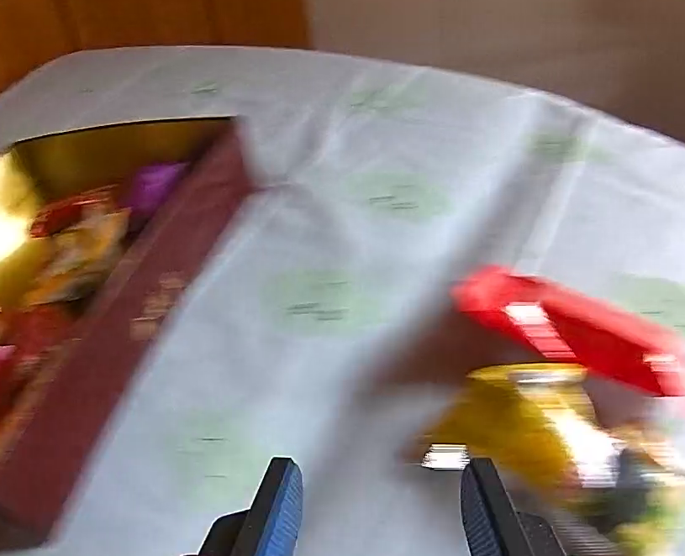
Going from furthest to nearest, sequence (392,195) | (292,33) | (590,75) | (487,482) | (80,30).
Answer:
1. (292,33)
2. (590,75)
3. (80,30)
4. (392,195)
5. (487,482)

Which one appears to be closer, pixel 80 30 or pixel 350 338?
pixel 350 338

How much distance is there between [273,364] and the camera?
0.250 metres

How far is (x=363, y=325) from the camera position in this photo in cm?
26.0

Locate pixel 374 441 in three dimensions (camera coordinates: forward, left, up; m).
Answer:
(0.215, -0.013, -0.070)

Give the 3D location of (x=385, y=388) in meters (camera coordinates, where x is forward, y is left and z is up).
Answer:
(0.233, -0.019, -0.051)

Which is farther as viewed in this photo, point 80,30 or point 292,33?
point 292,33

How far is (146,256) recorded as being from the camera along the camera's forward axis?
249 mm

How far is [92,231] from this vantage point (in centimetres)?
29.5

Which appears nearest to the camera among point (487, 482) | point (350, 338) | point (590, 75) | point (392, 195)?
point (487, 482)

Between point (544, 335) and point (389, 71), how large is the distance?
0.338 metres

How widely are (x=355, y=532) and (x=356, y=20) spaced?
150.8 centimetres

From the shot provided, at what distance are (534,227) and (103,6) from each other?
1.034 meters

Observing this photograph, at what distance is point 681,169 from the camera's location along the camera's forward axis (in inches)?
12.75

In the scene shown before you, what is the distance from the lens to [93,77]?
2.062 feet

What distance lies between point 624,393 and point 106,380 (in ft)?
0.780

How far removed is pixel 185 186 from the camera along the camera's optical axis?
276 millimetres

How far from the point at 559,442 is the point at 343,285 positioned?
0.146m

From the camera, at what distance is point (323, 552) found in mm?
183

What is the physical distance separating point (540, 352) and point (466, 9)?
1.274 metres

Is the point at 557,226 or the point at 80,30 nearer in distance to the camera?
the point at 557,226

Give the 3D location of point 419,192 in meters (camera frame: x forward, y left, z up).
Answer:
(0.327, -0.049, 0.055)

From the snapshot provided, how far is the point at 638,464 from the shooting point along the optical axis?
161mm
